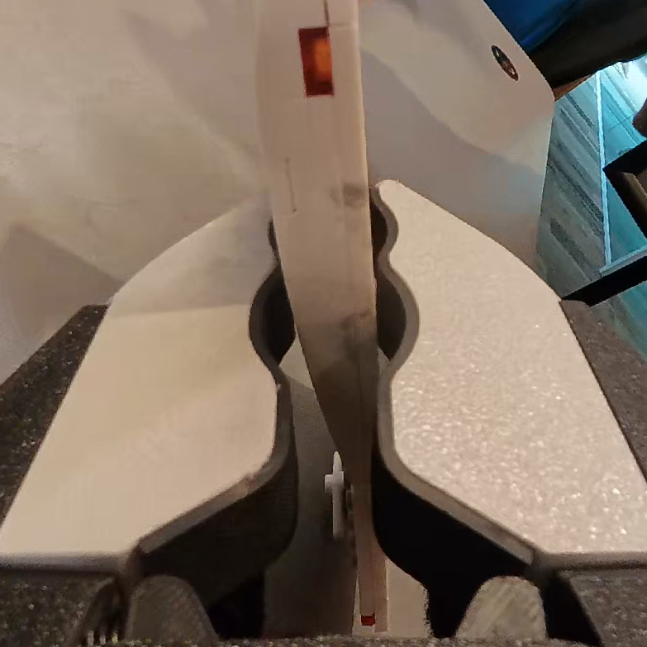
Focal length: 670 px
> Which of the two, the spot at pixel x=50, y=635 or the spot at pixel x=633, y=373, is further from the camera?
The spot at pixel x=633, y=373.
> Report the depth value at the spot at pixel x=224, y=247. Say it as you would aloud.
Eleven centimetres.
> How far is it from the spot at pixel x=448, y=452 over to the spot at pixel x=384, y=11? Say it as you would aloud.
Thirty-seven centimetres.
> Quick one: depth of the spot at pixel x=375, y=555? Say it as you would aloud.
Thirteen centimetres.
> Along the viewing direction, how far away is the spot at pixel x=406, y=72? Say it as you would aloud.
Thirty-seven centimetres.
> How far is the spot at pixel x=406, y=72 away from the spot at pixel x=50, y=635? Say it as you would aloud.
Thirty-six centimetres.
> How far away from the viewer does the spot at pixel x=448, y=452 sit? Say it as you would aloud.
Eight centimetres.
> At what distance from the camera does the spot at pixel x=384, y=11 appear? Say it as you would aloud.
Thirty-eight centimetres.
